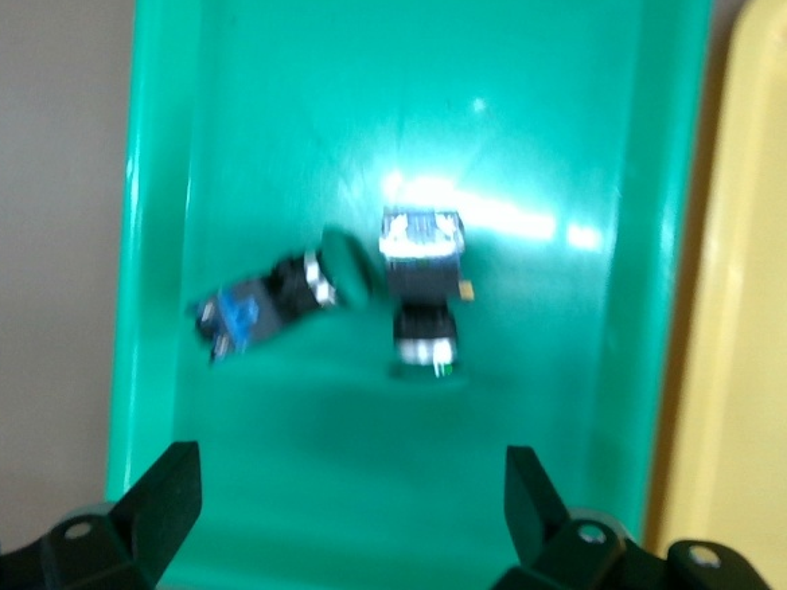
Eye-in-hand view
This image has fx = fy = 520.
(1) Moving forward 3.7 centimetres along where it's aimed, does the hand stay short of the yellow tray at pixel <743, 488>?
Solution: yep
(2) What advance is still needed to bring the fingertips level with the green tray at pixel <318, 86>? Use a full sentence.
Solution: The fingertips would draw even with the green tray at pixel <318, 86> after a forward move of 11.0 centimetres.
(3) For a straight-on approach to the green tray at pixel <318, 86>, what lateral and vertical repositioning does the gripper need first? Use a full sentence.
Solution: The in-plane displacement between the gripper axis and the green tray at pixel <318, 86> amounts to 2.5 centimetres to the left and 13.9 centimetres up.
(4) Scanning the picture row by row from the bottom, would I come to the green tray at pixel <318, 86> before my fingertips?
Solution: Nope.
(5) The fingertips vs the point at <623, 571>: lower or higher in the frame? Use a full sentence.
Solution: The fingertips are higher in the frame.
